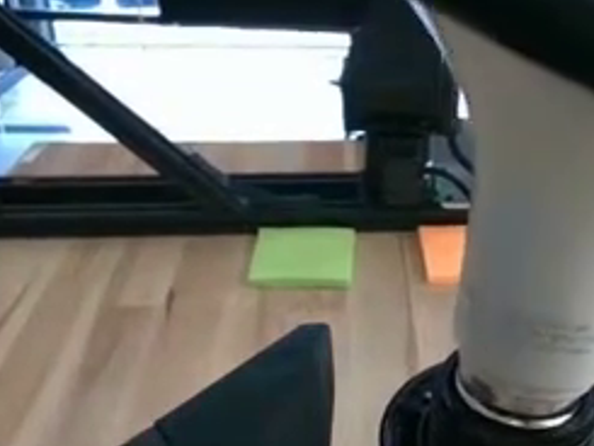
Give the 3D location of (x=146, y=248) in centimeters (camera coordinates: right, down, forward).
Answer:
(-11.2, 2.0, 62.9)

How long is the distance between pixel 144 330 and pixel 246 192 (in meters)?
0.156

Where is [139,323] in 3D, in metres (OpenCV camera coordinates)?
(-0.102, 0.067, 0.547)

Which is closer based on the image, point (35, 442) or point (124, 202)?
point (35, 442)

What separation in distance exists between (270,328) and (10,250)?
0.744 feet

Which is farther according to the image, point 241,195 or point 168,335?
point 241,195

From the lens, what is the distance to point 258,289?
0.575 metres

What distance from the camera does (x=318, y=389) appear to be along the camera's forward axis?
0.306 feet

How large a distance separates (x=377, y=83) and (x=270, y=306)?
0.182 meters

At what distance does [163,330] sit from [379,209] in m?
0.198

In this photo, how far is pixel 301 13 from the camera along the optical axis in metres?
0.935

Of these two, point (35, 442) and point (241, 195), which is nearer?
point (35, 442)

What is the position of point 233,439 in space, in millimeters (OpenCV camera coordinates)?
(-5, 20, 72)

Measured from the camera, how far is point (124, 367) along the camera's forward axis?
0.511 m

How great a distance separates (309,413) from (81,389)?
1.423 feet

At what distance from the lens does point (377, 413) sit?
45.7 centimetres

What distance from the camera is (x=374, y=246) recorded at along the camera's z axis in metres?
0.614

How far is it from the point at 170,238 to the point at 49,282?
0.309 feet

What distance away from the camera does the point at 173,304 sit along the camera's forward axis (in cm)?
56.4

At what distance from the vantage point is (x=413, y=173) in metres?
0.636

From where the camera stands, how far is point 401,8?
22.49 inches
